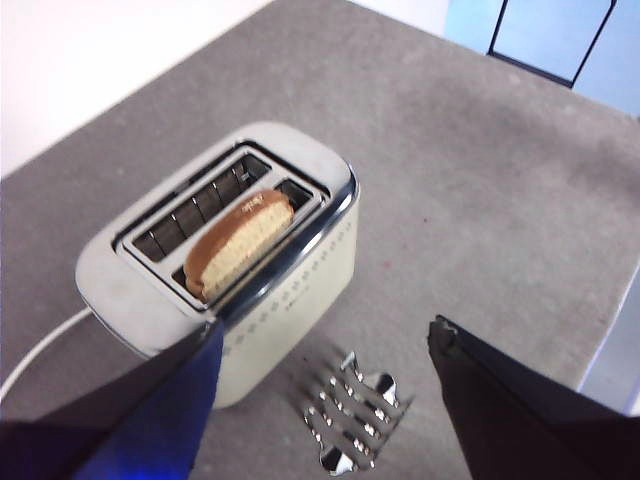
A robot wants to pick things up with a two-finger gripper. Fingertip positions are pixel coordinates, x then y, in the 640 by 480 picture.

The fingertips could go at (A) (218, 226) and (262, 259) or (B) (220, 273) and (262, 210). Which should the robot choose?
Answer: A

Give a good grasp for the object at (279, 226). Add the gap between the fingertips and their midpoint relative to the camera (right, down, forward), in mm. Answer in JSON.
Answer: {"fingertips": [[212, 221], [274, 260]], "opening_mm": 67, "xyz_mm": [-69, 0, 368]}

